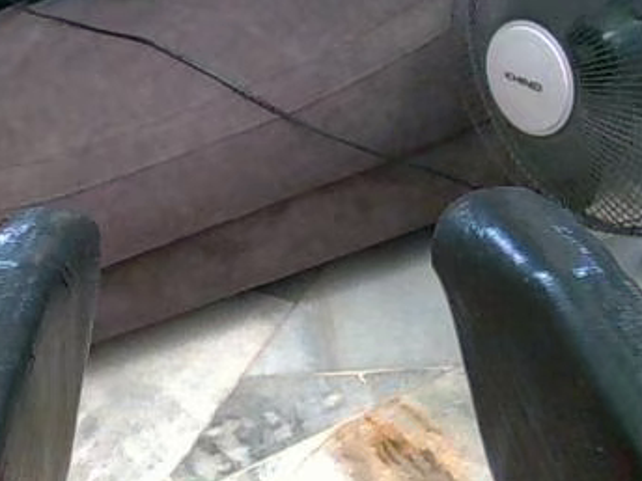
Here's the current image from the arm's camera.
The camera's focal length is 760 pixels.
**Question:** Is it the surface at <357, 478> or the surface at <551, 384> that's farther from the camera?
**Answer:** The surface at <357, 478> sits farther back.

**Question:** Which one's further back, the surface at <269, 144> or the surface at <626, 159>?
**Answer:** The surface at <269, 144>, it's more distant.

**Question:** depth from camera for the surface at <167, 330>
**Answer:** Looks like 1.032 m.

